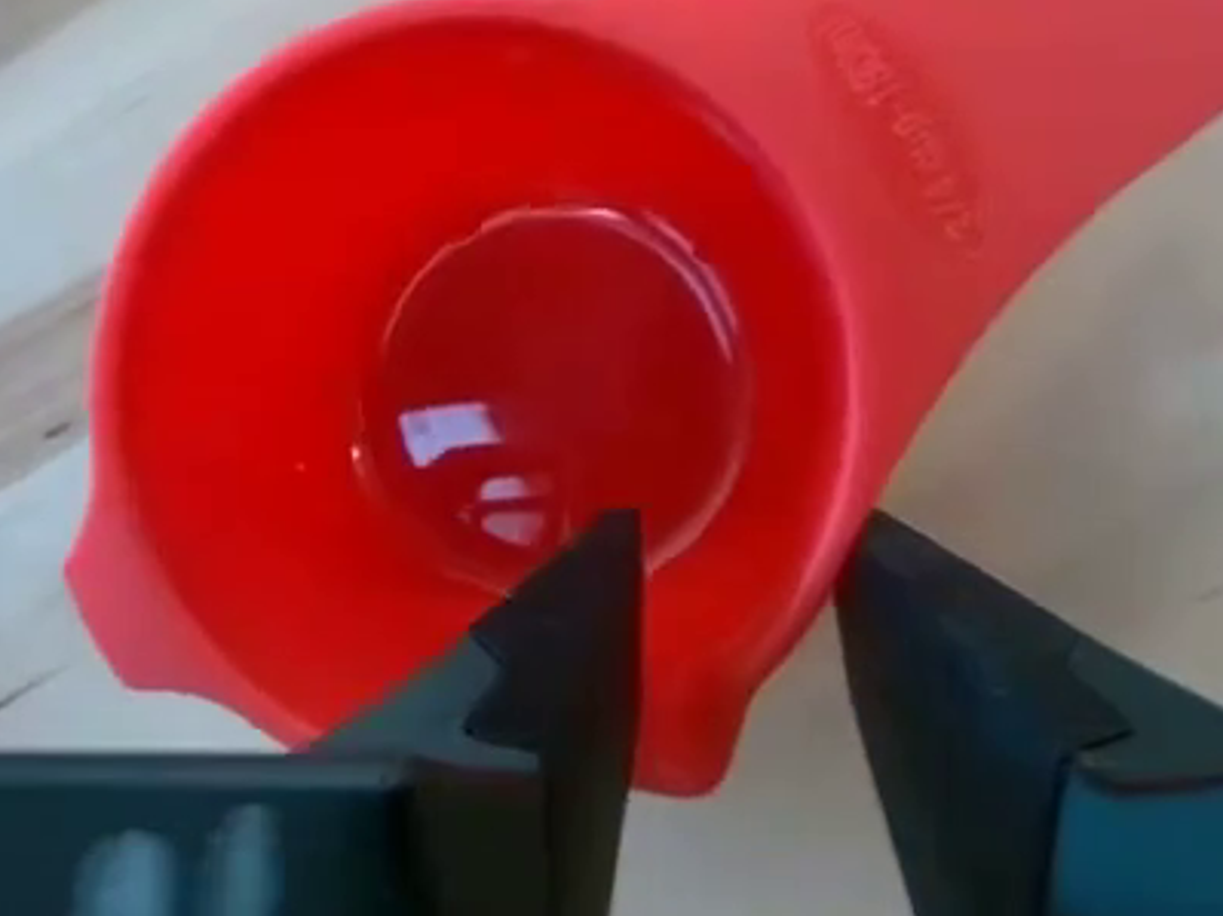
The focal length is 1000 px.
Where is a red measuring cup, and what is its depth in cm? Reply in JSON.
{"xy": [501, 405], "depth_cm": 13.6}
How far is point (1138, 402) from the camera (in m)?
0.138
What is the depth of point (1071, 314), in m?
0.139
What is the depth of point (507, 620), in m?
0.076
